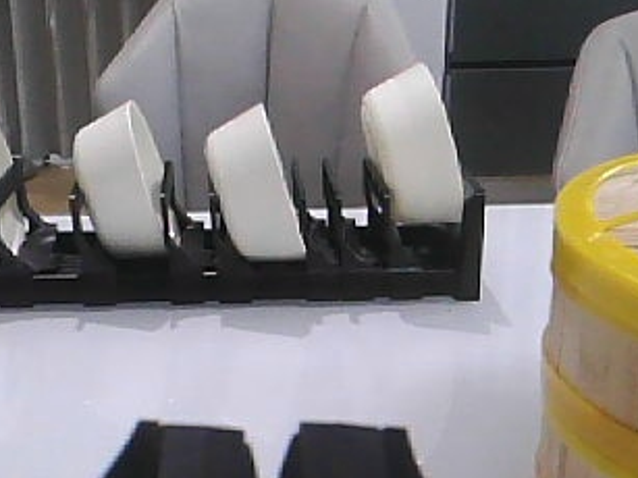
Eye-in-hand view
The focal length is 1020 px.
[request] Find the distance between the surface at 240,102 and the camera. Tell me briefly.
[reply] The surface at 240,102 appears at a camera distance of 156cm.
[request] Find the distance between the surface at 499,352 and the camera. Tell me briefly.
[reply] The surface at 499,352 appears at a camera distance of 64cm.
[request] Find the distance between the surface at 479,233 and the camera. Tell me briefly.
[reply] The surface at 479,233 appears at a camera distance of 71cm.
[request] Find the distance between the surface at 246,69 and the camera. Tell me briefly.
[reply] The surface at 246,69 appears at a camera distance of 156cm.
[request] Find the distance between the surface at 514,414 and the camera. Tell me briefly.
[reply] The surface at 514,414 appears at a camera distance of 56cm.
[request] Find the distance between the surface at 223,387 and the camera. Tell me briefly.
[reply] The surface at 223,387 appears at a camera distance of 59cm.
